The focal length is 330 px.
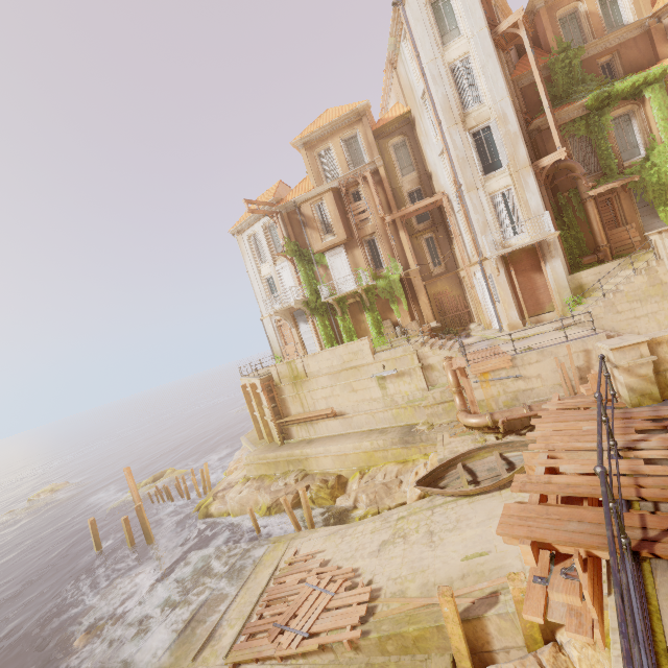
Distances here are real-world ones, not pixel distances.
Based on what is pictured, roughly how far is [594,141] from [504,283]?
385 inches

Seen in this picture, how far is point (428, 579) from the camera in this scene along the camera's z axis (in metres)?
10.5

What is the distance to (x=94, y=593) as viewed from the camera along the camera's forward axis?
19969 millimetres

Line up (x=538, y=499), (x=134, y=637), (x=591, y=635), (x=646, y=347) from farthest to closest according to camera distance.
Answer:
(x=134, y=637) > (x=646, y=347) > (x=538, y=499) > (x=591, y=635)

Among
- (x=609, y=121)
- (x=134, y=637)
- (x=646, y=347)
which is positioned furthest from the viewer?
(x=609, y=121)

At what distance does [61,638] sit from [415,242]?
31403 mm

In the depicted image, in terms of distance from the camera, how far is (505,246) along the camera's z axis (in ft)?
63.4

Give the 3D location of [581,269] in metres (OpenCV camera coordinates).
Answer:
(13.83, -3.58, 18.64)

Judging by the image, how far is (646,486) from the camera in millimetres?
4016

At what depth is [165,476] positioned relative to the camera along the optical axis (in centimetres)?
3538

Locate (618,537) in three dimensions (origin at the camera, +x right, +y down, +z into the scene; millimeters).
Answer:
(2428, 1733, 2852)

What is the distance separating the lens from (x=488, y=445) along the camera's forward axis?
13.9 meters

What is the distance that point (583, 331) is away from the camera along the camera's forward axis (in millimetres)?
13742

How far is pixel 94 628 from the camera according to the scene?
53.7 ft

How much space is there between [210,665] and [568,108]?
1212 inches

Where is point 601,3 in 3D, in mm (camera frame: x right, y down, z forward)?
(16620, -20508, 20734)

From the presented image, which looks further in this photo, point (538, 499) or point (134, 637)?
point (134, 637)

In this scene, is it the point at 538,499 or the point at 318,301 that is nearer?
the point at 538,499

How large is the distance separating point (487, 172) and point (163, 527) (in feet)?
111

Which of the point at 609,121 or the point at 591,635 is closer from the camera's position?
the point at 591,635

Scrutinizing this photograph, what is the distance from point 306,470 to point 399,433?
6.87 meters

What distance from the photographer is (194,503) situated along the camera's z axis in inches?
1141

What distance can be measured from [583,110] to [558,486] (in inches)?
932
